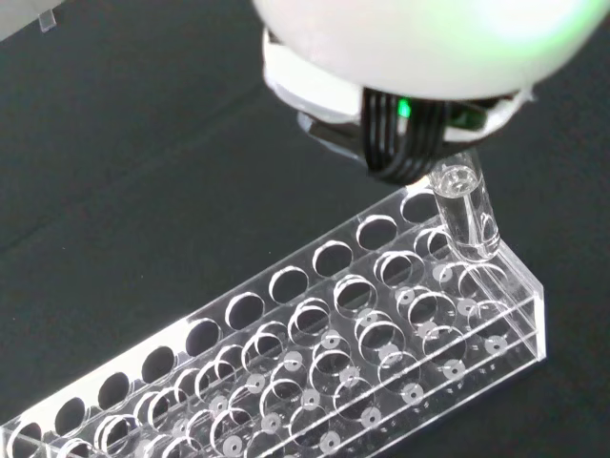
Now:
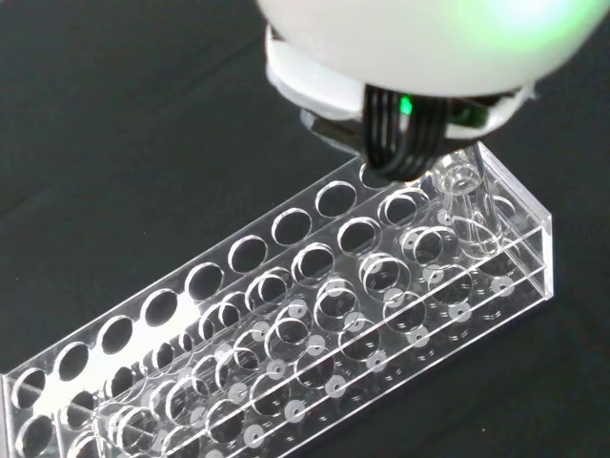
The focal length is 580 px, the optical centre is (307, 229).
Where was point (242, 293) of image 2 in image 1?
[239, 347]
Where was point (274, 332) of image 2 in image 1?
[271, 391]
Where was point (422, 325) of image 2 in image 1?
[418, 384]
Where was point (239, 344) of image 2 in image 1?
[234, 399]
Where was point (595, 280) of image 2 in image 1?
[587, 341]
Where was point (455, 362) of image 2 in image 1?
[451, 419]
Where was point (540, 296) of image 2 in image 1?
[533, 357]
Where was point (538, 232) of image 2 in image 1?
[531, 301]
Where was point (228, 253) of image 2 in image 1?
[225, 309]
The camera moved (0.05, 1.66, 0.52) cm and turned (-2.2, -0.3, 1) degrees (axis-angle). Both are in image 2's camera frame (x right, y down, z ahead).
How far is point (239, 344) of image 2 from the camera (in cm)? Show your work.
Same point in image 1: (234, 399)
Lens distortion: small
Corrected for the turn = (234, 399) rotated by (2.2, 0.3, -1) degrees = (241, 376)
Disparity in y = 376 - 344 = 32 px
Pixels from centre = 376 - 229 = 147 px
Depth = (focal length × move down - pixels from centre × move ahead) / disparity = (580 × 1.66 - 147 × 0.52) / 32 = (962.8 - 76.44) / 32 = 886.36 / 32 = 27.7 cm
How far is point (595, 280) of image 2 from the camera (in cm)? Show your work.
Same point in image 1: (587, 341)
Lens distortion: small
Corrected for the turn = (587, 341) rotated by (2.2, 0.3, -1) degrees = (591, 313)
Disparity in y = 313 - 280 = 33 px
Pixels from centre = 313 - 229 = 84 px
Depth = (focal length × move down - pixels from centre × move ahead) / disparity = (580 × 1.66 - 84 × 0.52) / 33 = (962.8 - 43.68) / 33 = 919.12 / 33 = 27.9 cm
